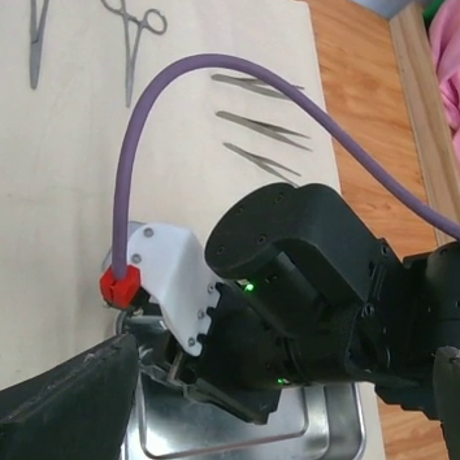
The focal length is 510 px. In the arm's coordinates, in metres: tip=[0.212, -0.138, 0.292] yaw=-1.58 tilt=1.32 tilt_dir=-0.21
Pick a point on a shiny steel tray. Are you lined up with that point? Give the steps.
Shiny steel tray: pixel (190, 455)
Going straight down, the gripper lands at: (47, 430)
Error right in the picture ~ 0.115 m
Error up in the picture ~ -0.009 m
Picture right, in the arm's axes = (cos(yaw), sin(yaw)) = (cos(-1.58), sin(-1.58)) = (-0.009, -1.000)
Picture up, in the arm's axes = (-sin(yaw), cos(yaw)) = (1.000, -0.009)
Move = error right * picture right + error up * picture up = 0.115 * (-0.009, -1.000) + (-0.009) * (1.000, -0.009) = (-0.010, -0.115) m
Target = tip + move = (0.212, -0.138) + (-0.010, -0.115) = (0.202, -0.253) m
Distance to move = sqrt((-0.010)**2 + (-0.115)**2) = 0.115 m
Lined up (within 0.02 m)? 0.115 >= 0.02, so no
